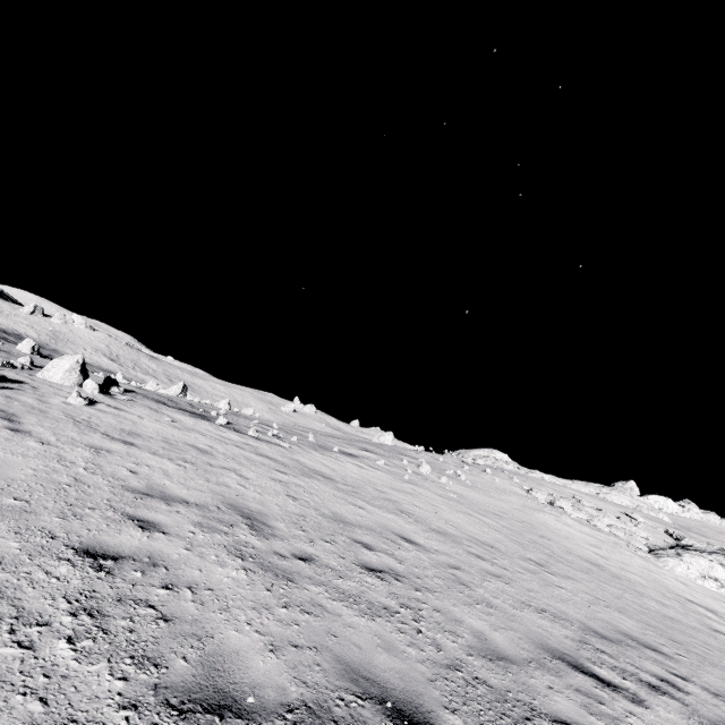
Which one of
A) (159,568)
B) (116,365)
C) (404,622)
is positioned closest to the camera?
(159,568)

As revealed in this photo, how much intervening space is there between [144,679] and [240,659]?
80cm

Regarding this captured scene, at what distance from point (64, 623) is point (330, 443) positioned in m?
17.8

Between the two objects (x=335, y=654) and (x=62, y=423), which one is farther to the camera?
(x=62, y=423)

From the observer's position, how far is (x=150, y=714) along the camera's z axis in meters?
2.44

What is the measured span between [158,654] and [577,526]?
23.0 m

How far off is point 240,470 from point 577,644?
7882 millimetres

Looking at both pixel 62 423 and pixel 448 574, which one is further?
pixel 62 423

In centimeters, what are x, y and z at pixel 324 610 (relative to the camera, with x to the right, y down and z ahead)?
(-47, 308, 451)

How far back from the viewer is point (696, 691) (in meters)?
6.57

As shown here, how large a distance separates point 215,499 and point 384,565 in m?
3.39

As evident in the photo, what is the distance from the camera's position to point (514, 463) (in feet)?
129

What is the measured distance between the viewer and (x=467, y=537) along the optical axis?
1136 cm

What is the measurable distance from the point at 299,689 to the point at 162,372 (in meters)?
81.5

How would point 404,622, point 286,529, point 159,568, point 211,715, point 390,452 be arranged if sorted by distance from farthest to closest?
point 390,452, point 286,529, point 404,622, point 159,568, point 211,715

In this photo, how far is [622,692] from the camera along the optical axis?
17.7 ft

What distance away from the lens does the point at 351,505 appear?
995cm

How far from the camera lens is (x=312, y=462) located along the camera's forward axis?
13.9 metres

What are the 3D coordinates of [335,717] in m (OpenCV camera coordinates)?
(-0.22, 2.90, 2.96)

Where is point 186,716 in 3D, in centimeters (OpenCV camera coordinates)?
(-122, 246, 252)

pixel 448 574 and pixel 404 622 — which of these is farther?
pixel 448 574

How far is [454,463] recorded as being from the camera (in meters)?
26.8

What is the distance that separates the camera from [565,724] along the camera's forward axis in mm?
4113
